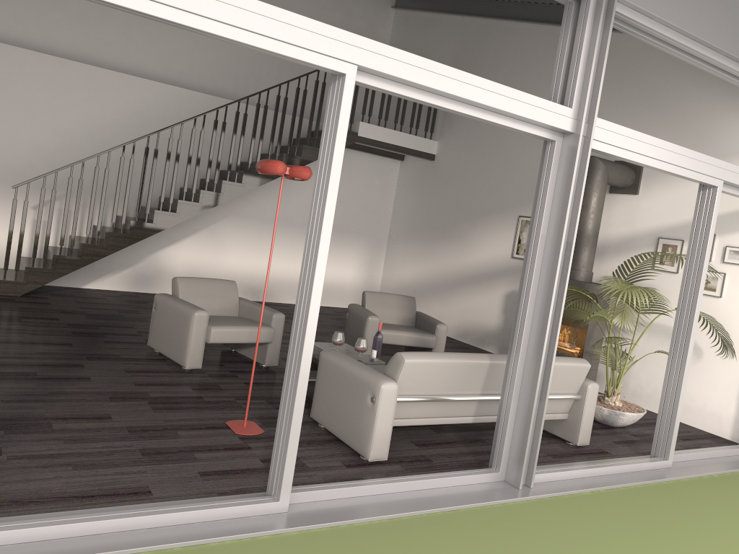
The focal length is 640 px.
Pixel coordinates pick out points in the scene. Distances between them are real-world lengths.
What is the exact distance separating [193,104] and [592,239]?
5.86m

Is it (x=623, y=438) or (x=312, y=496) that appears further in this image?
(x=623, y=438)

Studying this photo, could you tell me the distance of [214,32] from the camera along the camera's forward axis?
8.80 ft

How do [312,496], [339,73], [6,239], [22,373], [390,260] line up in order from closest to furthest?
[339,73]
[312,496]
[22,373]
[6,239]
[390,260]

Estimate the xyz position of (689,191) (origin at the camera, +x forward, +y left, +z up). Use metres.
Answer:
(6.69, -3.35, 0.64)

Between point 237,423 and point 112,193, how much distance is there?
562 cm

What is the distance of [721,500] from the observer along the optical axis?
14.3ft

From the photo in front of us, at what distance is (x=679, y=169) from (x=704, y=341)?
268 cm

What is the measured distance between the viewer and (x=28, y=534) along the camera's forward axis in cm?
253

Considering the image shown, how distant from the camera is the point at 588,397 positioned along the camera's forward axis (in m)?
4.98

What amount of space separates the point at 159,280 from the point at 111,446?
5974 mm

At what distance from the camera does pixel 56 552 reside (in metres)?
2.50

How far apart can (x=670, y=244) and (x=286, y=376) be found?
16.9 feet

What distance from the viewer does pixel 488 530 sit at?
3.34m

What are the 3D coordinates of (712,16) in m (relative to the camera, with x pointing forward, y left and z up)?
(4.36, -2.34, 1.60)

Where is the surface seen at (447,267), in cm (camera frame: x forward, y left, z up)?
(989, -120, -23)

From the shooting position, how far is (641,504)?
405cm

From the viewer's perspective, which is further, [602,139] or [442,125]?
[442,125]

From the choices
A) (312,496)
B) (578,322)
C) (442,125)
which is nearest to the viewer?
(312,496)

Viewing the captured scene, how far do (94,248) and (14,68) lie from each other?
99.8 inches

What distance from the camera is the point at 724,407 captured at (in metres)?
6.14

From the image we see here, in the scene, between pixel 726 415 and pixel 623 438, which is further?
pixel 726 415

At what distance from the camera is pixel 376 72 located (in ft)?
10.3
